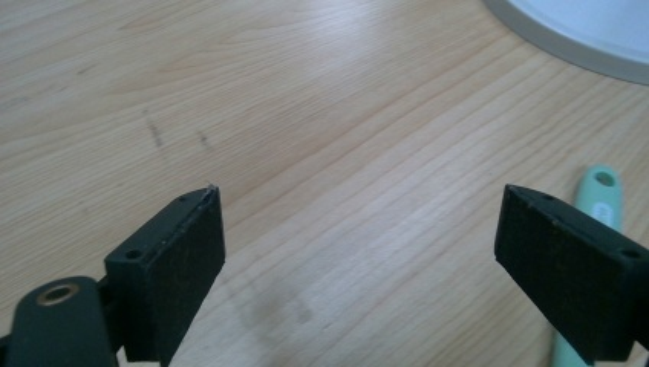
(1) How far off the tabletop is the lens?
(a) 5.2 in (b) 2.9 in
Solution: a
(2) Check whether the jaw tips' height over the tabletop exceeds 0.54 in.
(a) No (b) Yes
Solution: b
